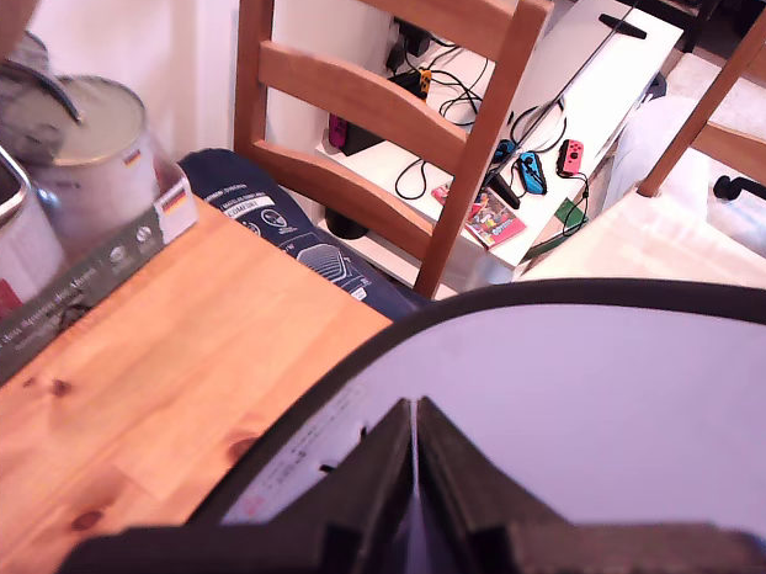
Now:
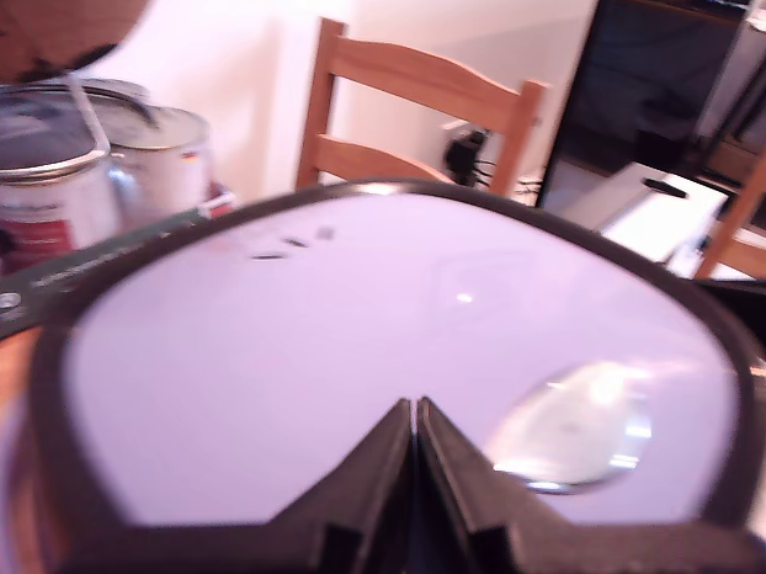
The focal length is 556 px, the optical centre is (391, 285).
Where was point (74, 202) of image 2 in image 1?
[7, 260]
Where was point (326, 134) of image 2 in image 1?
[273, 42]
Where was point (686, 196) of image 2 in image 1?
[646, 36]
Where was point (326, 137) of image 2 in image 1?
[273, 46]
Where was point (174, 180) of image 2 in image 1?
[119, 189]
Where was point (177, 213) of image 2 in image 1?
[131, 221]
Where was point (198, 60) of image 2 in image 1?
out of view
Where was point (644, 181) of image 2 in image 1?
[603, 19]
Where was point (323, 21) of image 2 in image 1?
out of view
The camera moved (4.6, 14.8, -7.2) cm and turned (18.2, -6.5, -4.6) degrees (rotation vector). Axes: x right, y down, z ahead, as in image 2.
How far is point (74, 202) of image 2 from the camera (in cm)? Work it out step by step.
In image 1: (7, 260)
Lens distortion: small
Corrected for the turn = (7, 260) rotated by (-18.2, 6.5, 4.6) degrees = (81, 408)
Parallax in y = 408 - 202 = 206 px
Pixels from centre = 408 - 285 = 123 px
Depth = (focal length × move down - pixels from centre × move ahead) / parallax = (556 × 14.8 - 123 × (-7.2)) / 206 = (8228.8 - (-885.6)) / 206 = 9114.4 / 206 = 44.2 cm
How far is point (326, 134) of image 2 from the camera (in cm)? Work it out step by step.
In image 1: (273, 42)
Lens distortion: small
Corrected for the turn = (273, 42) rotated by (-18.2, 6.5, 4.6) degrees = (356, 229)
Parallax in y = 229 - 134 = 95 px
Pixels from centre = 229 - 285 = -56 px
Depth = (focal length × move down - pixels from centre × move ahead) / parallax = (556 × 14.8 - (-56) × (-7.2)) / 95 = (8228.8 - 403.2) / 95 = 7825.6 / 95 = 82.4 cm
